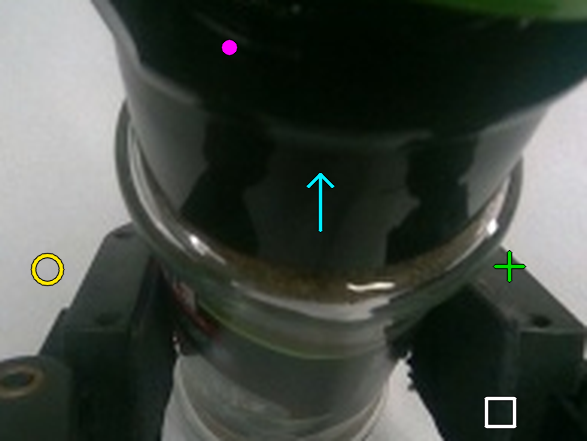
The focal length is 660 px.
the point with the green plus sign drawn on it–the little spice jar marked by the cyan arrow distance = 5.0 cm
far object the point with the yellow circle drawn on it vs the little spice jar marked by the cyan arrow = the point with the yellow circle drawn on it
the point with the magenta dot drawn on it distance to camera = 4.2 cm
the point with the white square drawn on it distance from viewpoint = 7.6 cm
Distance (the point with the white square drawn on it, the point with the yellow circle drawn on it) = 10.4 cm
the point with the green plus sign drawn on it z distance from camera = 8.8 cm
